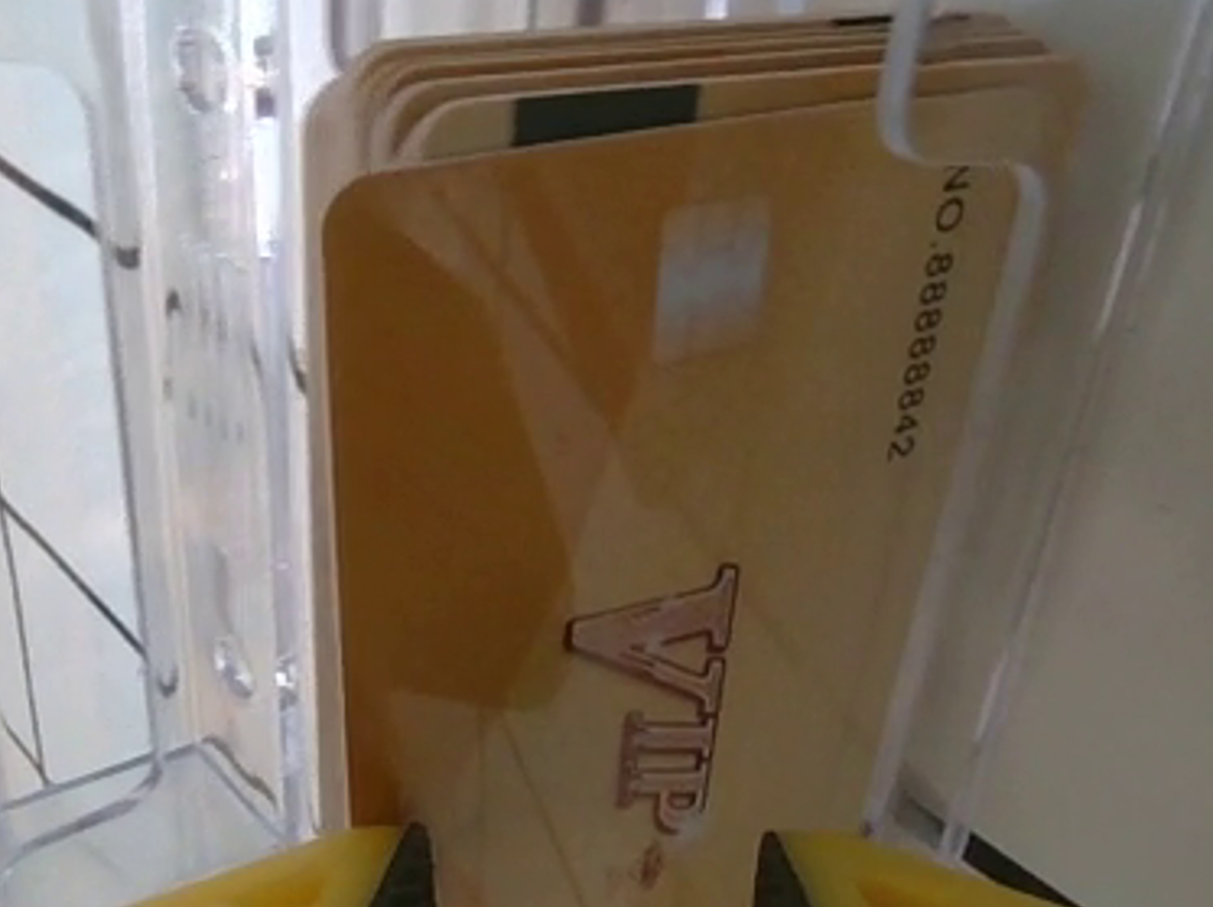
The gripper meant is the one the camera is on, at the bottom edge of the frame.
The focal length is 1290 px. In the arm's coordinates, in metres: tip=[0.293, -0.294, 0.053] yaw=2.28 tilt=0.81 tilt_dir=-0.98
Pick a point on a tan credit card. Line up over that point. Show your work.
Tan credit card: at (613, 609)
Where the gripper would land: (806, 742)
Offset right in the picture: about -0.004 m
Offset up in the picture: about 0.020 m
Picture right, in the arm's axes = (cos(yaw), sin(yaw)) = (cos(2.28), sin(2.28)) = (-0.651, 0.759)
Picture up, in the arm's axes = (-sin(yaw), cos(yaw)) = (-0.759, -0.651)
Move = offset right * picture right + offset up * picture up = -0.004 * (-0.651, 0.759) + 0.020 * (-0.759, -0.651) = (-0.013, -0.016) m
Goal = tip + move = (0.293, -0.294) + (-0.013, -0.016) = (0.280, -0.310) m
Length of the move = sqrt((-0.013)^2 + (-0.016)^2) = 0.021 m
Lined up to begin with (within 0.02 m)? 0.021 >= 0.02, so no
